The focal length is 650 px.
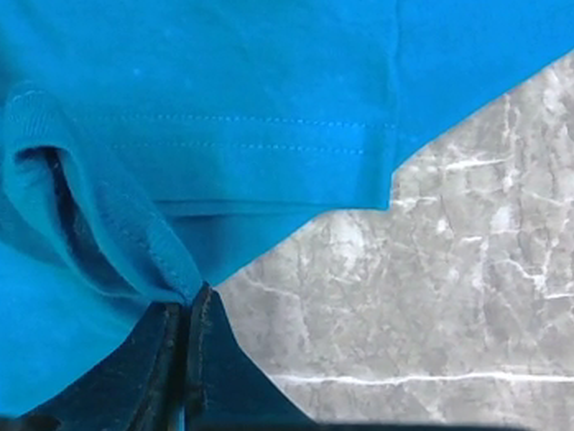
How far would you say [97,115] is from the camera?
166 millimetres

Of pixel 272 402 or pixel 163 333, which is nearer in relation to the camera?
pixel 272 402

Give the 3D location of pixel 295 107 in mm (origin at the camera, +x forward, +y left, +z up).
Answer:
(175, -2, 29)

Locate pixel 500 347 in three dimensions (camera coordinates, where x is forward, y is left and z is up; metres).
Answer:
(0.225, -0.071, -0.044)

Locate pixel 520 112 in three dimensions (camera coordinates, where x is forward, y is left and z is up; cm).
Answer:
(19.6, -6.7, 3.0)

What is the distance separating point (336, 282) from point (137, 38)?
94 millimetres

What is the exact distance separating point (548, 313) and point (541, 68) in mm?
83

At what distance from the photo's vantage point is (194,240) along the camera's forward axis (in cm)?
18.2

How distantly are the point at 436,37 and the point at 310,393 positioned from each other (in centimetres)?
11.9

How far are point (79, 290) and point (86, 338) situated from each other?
1.5 centimetres

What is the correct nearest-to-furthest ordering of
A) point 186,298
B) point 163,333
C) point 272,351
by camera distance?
1. point 163,333
2. point 186,298
3. point 272,351

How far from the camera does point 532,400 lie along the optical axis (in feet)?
0.772

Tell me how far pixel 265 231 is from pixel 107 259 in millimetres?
47

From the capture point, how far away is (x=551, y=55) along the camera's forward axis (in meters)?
0.184

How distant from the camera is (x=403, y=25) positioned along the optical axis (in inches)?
6.87

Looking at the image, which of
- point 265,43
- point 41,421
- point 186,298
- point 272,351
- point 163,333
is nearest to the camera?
point 41,421

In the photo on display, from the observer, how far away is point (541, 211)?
20.9 centimetres

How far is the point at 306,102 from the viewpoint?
0.573ft

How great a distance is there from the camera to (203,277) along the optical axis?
187 millimetres

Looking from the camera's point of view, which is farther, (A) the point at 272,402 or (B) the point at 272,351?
(B) the point at 272,351

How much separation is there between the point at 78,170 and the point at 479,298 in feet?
0.440

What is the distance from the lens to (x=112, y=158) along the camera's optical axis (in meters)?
0.165

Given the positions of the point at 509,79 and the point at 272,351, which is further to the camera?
the point at 272,351
